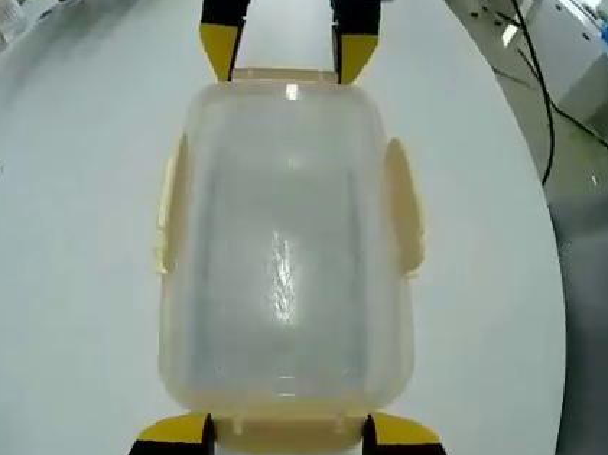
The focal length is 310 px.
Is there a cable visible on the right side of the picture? Yes, a black one.
is the spot at (143,64) further away than 110 mm from cam
Yes or no? yes
Depth reading at the spot at (400,421)? Use a full sentence. In this image, the depth of the spot at (400,421) is roughly 87 mm.
What's the camera's distance to the spot at (431,32)? Use a full sentence. The scene depth at the spot at (431,32) is 337 mm.
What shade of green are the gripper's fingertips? They're yellow and black, not green.
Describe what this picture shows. A clear plastic container with cream-coloured side clips sits on a white surface, with yellow and black gripper fingers at its top and bottom ends.
